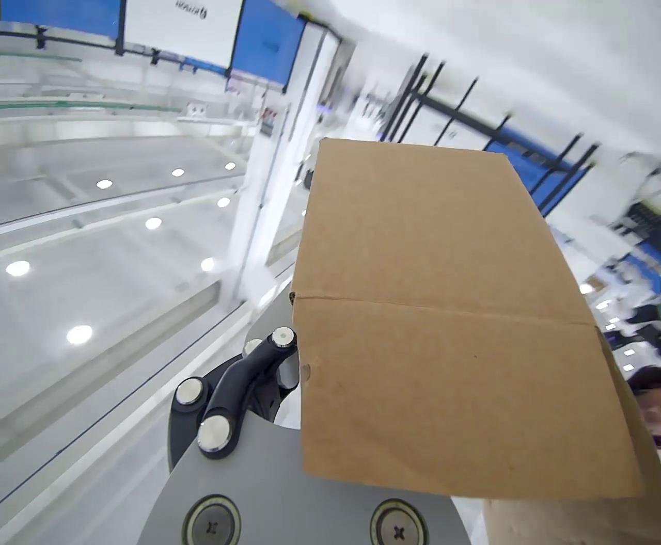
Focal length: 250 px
[INFO] less depth (point (548, 299) vs point (157, 426)): Point (548, 299)
[INFO] direct distance point (186, 284)–point (68, 423): 1.870 m
[INFO] which farther point (68, 423) or point (500, 298): Point (68, 423)
[INFO] viewer distance to point (525, 294): 0.062 m
[INFO] point (525, 294)–point (157, 426) distance: 3.679 m
[INFO] range to point (488, 254): 0.068 m
